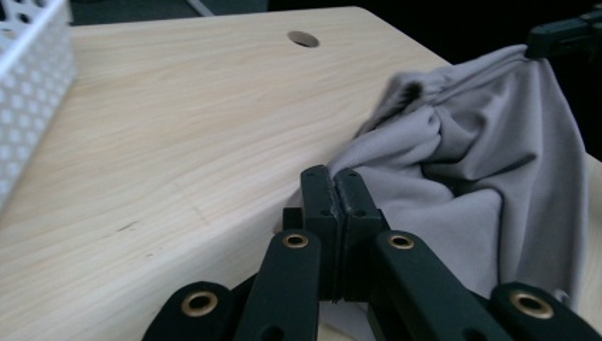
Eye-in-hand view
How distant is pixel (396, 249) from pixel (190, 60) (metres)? roughly 0.344 m
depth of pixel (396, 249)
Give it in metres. roughly 0.068 m
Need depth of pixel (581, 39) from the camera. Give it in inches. roughly 10.3 in
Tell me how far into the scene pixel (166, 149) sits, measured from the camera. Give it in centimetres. roughly 25.3 cm
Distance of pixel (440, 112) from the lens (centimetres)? roughly 24.0 cm
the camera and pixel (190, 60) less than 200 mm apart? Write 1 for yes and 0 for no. 0
